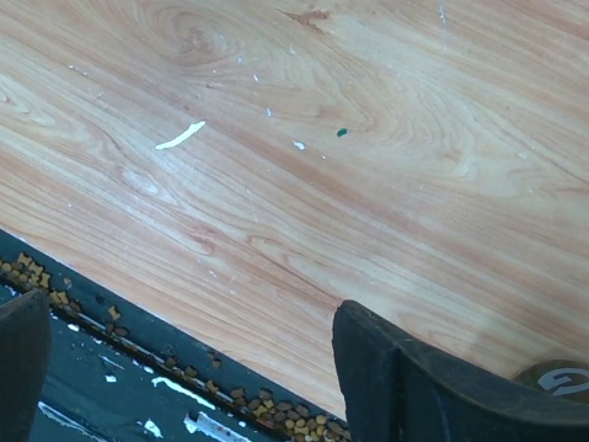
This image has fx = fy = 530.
Please tell me the depth of the spot at pixel 181,280 as seen from the camera. I need it in metres. Number only. 0.328
What's the depth to the spot at pixel 547,64 (metres)? Number only. 0.305
Along the viewing direction, how far away is the spot at pixel 343,256 (metres)? Number only. 0.322
From this vantage point, how far off is the spot at pixel 42,65 (metres)? Number only. 0.315
Give me the range from the camera to the spot at pixel 466,172. I need it in metres. Number only. 0.314
I need to know if the spot at pixel 57,100 is closer than 0.2 m to the camera. (Y/N) N
